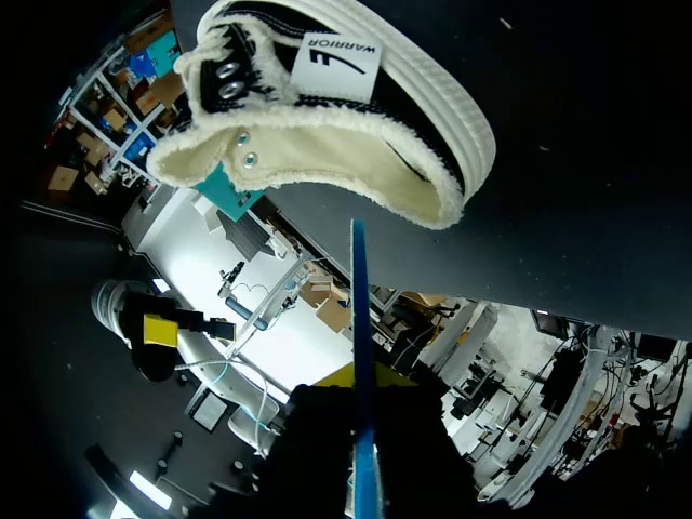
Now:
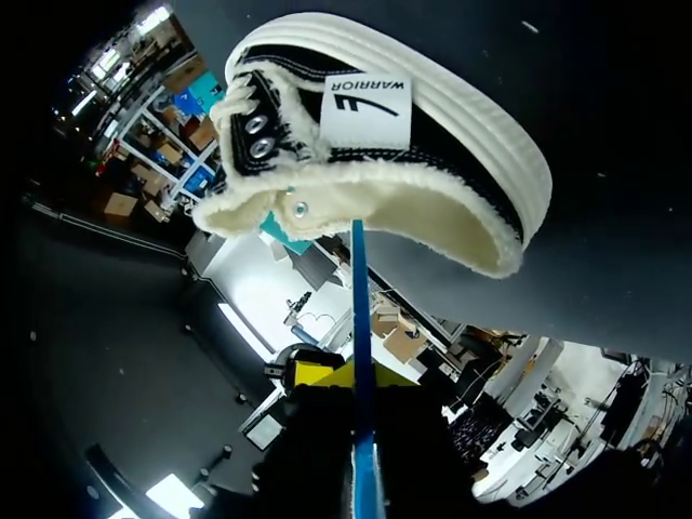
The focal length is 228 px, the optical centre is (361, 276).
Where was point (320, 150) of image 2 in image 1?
[289, 94]
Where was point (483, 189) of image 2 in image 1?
[432, 144]
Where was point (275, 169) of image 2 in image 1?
[243, 107]
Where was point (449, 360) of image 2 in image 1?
[382, 330]
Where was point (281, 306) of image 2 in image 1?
[215, 277]
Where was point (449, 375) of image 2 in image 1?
[382, 345]
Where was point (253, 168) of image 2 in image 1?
[221, 106]
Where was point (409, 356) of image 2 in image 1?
[342, 325]
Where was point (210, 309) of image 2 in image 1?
[145, 286]
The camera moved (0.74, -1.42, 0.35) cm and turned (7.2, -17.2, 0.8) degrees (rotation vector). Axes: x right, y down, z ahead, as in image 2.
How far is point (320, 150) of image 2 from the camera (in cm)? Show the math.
Match in image 1: (289, 94)
Lens distortion: too large to triangulate
Estimated depth ≈ 7.2 cm
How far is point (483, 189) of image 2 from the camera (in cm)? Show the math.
Match in image 1: (432, 144)
Lens distortion: too large to triangulate
Estimated depth ≈ 7.0 cm
